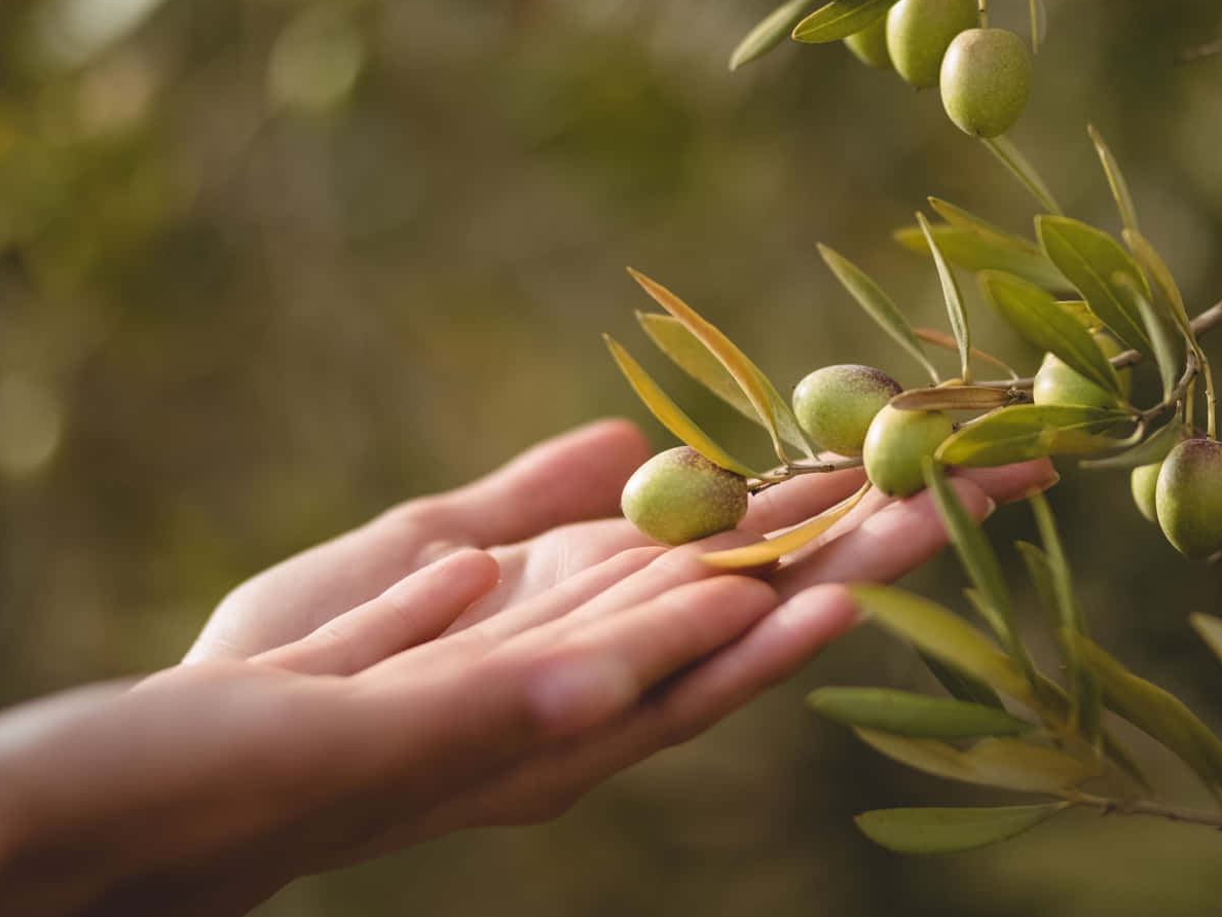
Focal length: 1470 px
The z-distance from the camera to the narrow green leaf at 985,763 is 234 millimetres.
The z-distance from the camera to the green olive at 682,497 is 299 millimetres.
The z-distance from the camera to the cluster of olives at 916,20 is 265 millimetres.
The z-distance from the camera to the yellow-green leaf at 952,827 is 238 millimetres.
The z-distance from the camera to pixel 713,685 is 265 millimetres.
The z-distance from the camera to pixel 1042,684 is 232 millimetres.
